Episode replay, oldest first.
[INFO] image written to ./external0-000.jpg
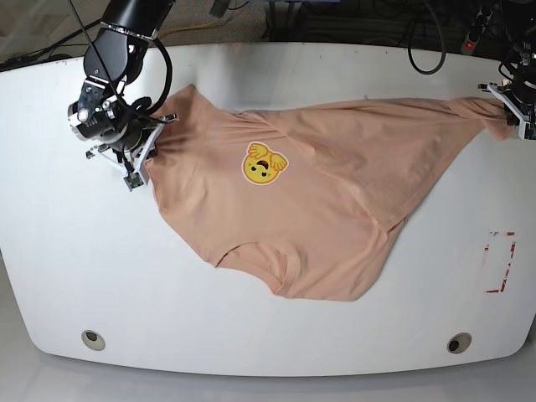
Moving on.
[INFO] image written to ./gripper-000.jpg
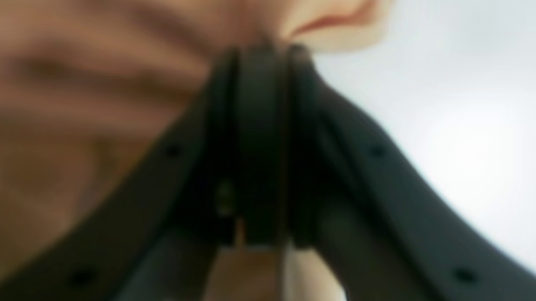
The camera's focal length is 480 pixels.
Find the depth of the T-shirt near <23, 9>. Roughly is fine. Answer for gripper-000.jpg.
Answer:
around 14 cm
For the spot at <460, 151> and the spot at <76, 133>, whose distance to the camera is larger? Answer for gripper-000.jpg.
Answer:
the spot at <460, 151>
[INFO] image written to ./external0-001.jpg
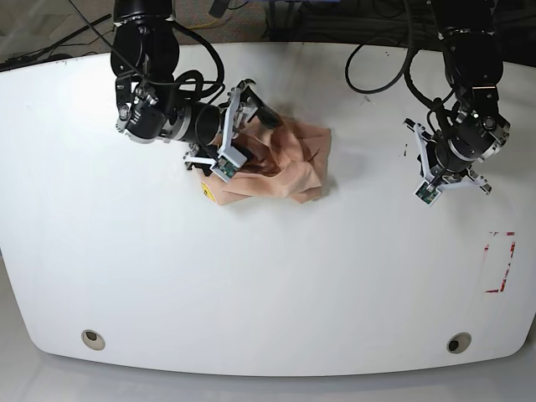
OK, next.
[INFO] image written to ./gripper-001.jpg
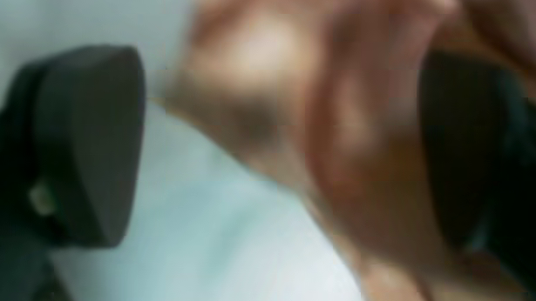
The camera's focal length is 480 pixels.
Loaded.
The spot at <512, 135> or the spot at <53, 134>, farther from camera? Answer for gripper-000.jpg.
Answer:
the spot at <512, 135>
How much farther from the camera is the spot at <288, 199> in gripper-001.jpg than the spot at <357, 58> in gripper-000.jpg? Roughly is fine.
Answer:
5 cm
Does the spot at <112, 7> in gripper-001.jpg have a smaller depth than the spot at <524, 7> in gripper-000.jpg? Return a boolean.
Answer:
false
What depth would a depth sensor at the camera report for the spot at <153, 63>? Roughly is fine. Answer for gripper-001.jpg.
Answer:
around 23 cm
